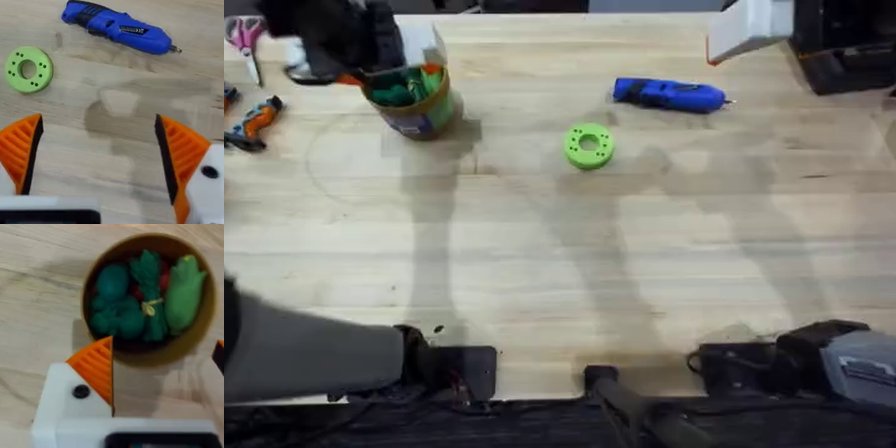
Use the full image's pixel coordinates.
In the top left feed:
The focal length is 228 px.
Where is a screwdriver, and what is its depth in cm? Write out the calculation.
Location: (117, 26)
Edge pixels: (118, 42), (127, 14)
Size in pixels = √((127 − 118)² + (42 − 14)²) = 29 px
Physical size ≈ 5.2 cm
Depth = focal length × physical size ÷ size in pixels = 228 × 5.2 ÷ 29 = 40.9 cm
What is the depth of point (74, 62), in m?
0.45
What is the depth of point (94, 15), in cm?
40.5
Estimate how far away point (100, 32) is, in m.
0.42
